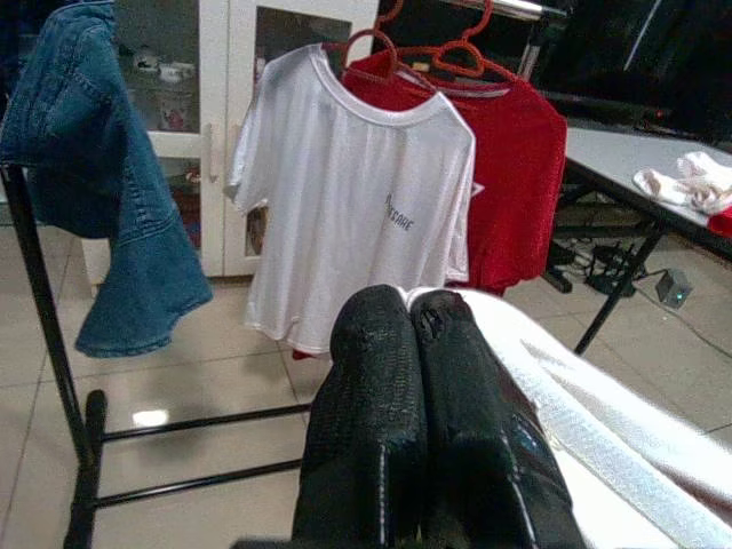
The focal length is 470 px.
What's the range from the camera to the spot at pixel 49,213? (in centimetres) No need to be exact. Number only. 58
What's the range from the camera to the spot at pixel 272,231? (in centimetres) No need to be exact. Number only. 74
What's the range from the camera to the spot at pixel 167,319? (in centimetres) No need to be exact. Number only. 51
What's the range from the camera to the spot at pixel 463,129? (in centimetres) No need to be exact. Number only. 60
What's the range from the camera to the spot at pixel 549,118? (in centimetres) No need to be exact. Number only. 64
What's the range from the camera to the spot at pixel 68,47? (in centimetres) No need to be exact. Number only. 42
